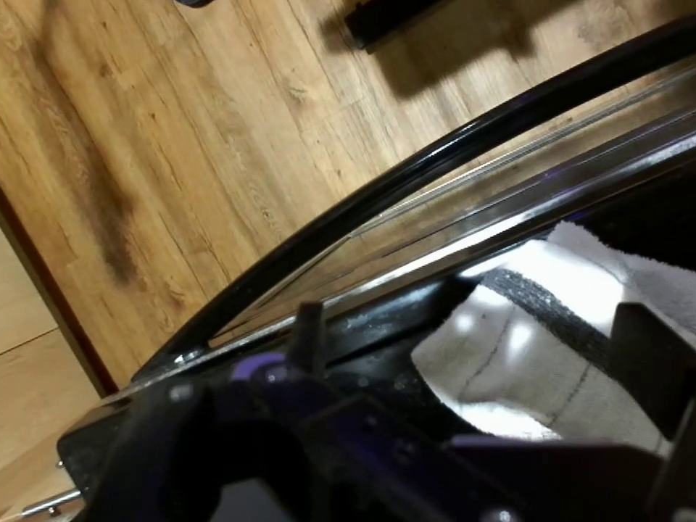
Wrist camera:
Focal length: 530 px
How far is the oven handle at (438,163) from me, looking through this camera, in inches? 12.9
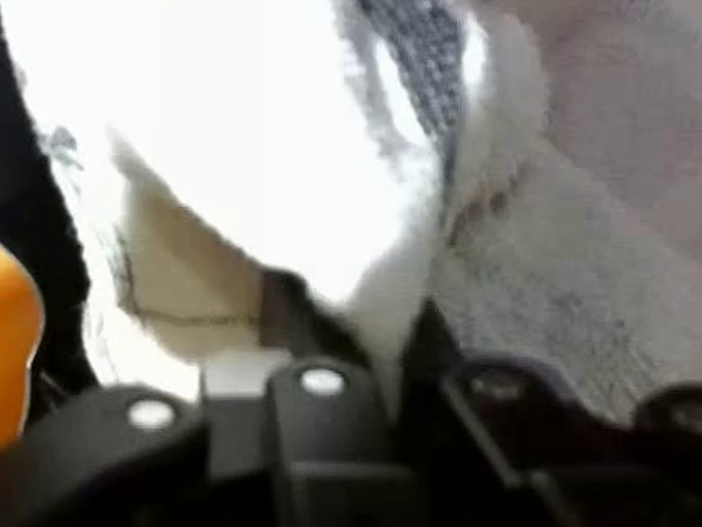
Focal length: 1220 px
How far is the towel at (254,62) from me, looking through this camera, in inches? 6.2
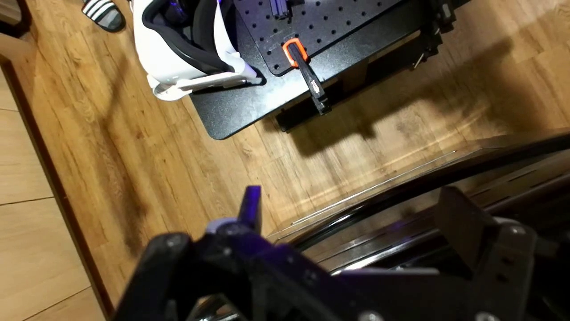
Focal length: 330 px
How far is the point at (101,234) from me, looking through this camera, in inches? 56.4
